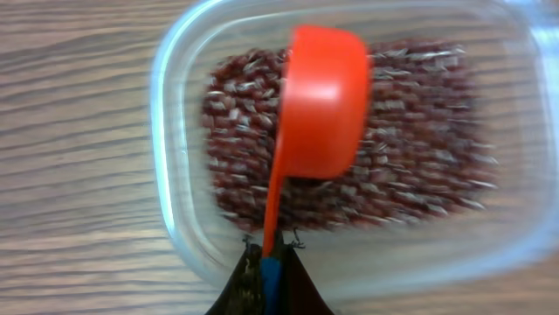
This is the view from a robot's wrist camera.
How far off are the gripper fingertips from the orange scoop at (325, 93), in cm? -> 6.1 cm.
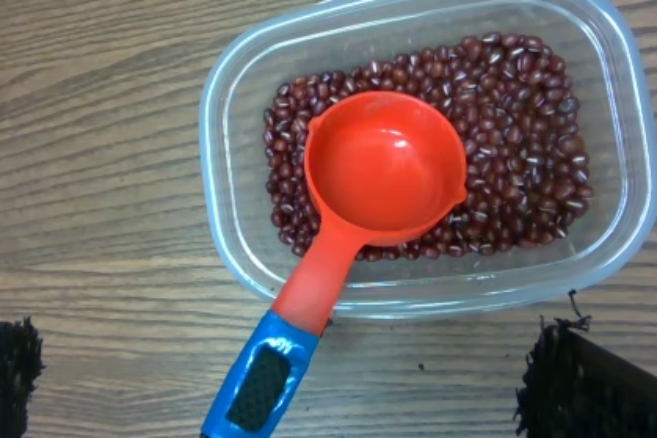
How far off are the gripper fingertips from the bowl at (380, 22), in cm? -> 14.0 cm.
